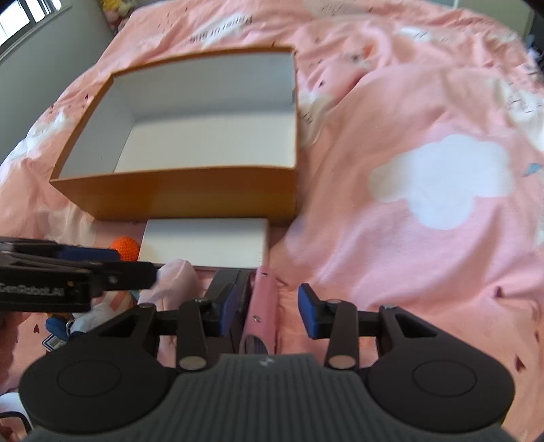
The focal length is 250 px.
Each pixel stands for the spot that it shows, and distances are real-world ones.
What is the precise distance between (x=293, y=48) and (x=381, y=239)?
0.273m

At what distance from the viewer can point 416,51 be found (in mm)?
408

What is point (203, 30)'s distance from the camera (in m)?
0.507

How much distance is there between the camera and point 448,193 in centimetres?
18.7

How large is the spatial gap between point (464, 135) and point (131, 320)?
32.0 centimetres

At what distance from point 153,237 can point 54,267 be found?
0.210 metres

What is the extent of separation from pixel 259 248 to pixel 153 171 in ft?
0.434

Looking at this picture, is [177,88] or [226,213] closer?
[226,213]

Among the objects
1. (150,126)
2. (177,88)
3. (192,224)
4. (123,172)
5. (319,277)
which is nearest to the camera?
(123,172)

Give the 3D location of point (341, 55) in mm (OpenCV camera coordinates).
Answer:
(147, -348, 410)

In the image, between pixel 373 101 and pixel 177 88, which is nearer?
pixel 373 101

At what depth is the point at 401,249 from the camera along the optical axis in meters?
0.207

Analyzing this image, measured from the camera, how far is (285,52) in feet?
0.957

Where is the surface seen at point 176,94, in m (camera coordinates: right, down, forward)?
(-0.154, -0.224, 0.362)

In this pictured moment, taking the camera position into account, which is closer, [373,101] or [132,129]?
[373,101]

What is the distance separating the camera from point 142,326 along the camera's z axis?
2.76 inches

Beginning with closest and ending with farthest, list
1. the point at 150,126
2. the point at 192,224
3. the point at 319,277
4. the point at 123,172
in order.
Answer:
the point at 123,172, the point at 319,277, the point at 192,224, the point at 150,126

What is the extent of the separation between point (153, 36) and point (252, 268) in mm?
928

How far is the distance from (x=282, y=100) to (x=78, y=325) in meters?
0.414

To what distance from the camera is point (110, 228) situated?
0.315 metres

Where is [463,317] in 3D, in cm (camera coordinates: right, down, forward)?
(16.8, 7.7, 16.1)

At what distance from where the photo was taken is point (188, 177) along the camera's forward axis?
21.7 cm

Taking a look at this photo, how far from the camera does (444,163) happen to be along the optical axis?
0.662 ft
